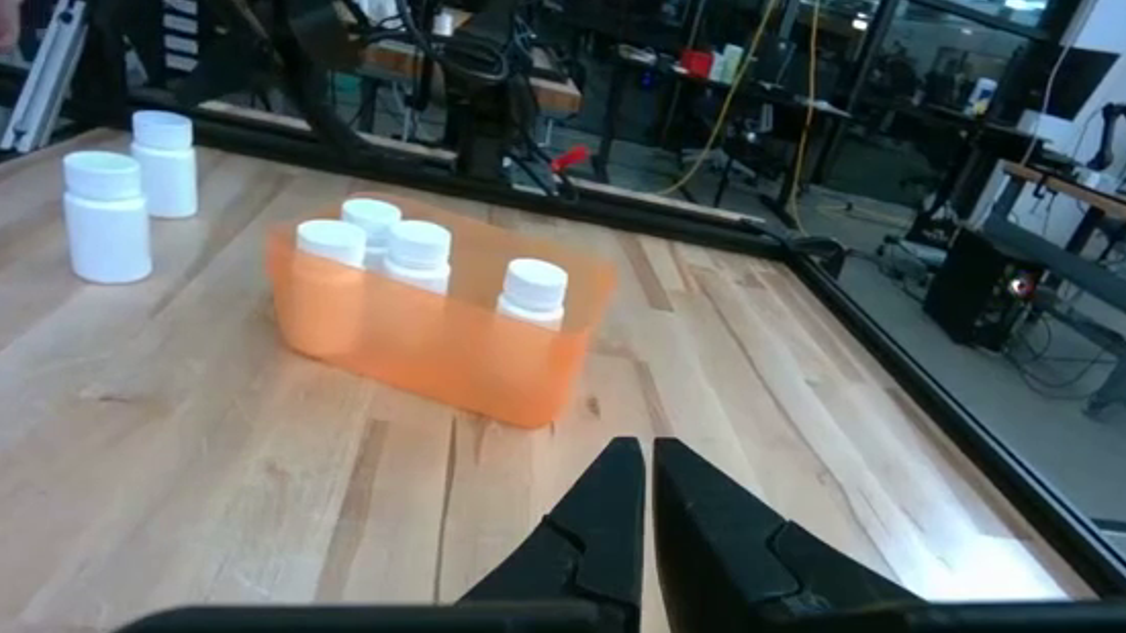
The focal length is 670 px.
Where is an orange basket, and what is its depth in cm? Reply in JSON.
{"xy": [426, 342], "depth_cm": 36.3}
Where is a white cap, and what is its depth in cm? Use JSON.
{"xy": [103, 172], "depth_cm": 36.8}
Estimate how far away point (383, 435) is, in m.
0.34
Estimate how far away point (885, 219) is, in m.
4.67
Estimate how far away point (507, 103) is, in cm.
66.5
